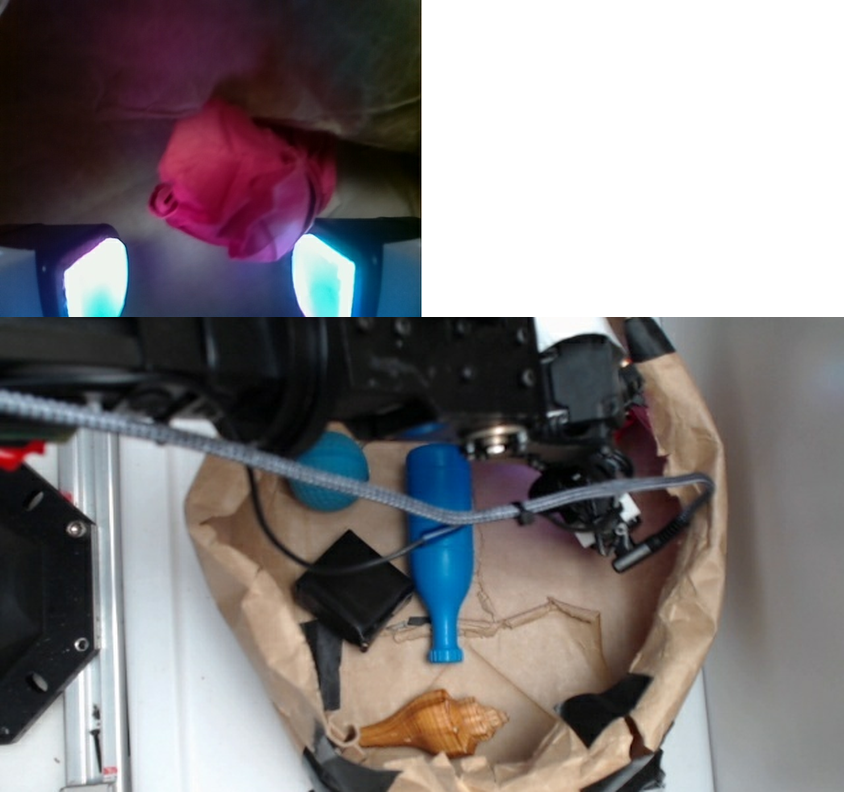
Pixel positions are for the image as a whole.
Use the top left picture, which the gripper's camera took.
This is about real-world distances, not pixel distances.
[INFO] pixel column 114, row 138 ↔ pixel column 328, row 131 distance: 8 centimetres.
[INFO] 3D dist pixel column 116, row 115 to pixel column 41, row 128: 3 centimetres.
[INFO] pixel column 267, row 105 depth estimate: 8 centimetres.
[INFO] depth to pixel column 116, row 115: 8 centimetres.
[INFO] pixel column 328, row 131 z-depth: 8 centimetres.
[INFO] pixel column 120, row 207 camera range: 9 centimetres.
